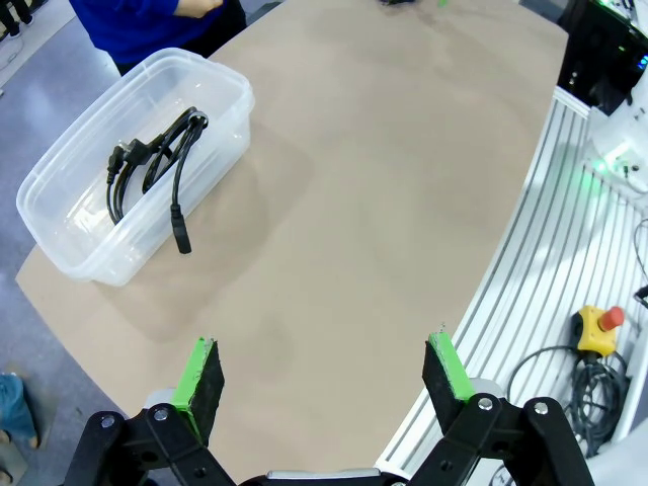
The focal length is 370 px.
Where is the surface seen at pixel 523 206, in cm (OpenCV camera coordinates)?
(40.5, -8.8, 66.1)

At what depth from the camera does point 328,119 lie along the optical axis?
1.800 ft

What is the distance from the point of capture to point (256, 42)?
24.62 inches

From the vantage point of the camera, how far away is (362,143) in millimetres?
533

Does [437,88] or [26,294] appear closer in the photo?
[26,294]

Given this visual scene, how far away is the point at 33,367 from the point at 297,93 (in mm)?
1649

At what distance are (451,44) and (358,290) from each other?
0.542 metres

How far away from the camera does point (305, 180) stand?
509mm

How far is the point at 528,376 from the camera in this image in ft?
1.789

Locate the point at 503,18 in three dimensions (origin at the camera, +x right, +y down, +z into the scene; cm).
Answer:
(43.6, -55.7, 68.3)

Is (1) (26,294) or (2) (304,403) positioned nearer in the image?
(2) (304,403)

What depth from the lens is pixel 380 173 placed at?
20.20 inches

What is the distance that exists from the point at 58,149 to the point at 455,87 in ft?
2.130

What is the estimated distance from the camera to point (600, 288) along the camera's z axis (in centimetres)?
60.1

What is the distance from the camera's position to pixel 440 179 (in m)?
0.511

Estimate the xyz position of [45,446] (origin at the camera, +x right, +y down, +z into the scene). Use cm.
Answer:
(-123.3, 87.0, 111.2)

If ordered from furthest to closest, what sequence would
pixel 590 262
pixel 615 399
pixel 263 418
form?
pixel 590 262 > pixel 615 399 > pixel 263 418

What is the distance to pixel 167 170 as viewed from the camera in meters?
0.392

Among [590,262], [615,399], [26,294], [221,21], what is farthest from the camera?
[221,21]

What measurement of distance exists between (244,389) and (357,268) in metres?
0.205

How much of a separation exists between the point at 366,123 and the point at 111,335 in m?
0.485

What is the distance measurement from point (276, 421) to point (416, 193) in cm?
35.2

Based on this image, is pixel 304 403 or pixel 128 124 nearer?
pixel 304 403
